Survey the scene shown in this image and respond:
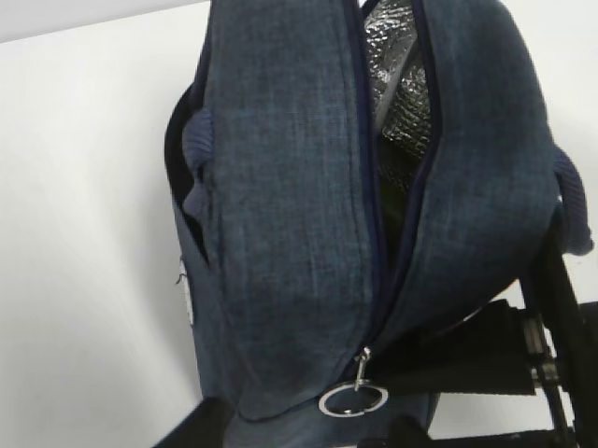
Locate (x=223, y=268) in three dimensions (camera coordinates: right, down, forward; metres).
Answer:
(-0.020, 0.016, 0.121)

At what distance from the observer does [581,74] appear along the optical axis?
1.595 ft

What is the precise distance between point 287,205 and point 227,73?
4.3cm

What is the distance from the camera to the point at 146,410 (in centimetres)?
26.3

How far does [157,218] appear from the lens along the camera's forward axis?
32.9cm

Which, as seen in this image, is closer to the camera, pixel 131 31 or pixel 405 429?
pixel 405 429

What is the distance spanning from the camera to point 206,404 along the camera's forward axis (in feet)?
0.417

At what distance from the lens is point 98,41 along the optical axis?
419 millimetres

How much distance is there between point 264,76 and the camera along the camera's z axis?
129 mm

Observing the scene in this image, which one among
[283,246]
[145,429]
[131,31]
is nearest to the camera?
[283,246]

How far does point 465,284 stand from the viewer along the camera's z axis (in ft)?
0.457

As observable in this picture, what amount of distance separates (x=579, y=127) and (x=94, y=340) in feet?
1.473

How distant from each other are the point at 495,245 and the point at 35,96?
37.6 cm

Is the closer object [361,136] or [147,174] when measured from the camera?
[361,136]

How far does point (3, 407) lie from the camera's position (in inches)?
10.00

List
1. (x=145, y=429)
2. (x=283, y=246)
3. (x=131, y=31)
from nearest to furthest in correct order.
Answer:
(x=283, y=246)
(x=145, y=429)
(x=131, y=31)

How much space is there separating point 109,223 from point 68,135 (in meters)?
0.089

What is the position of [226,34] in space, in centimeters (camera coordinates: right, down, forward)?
(-2.1, -5.2, 13.7)

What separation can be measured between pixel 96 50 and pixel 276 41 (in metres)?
0.342

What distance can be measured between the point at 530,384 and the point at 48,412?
245 mm

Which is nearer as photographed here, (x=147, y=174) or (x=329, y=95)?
(x=329, y=95)

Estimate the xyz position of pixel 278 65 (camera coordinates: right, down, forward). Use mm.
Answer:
(-6, -41, 130)

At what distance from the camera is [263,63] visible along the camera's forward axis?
0.131 metres
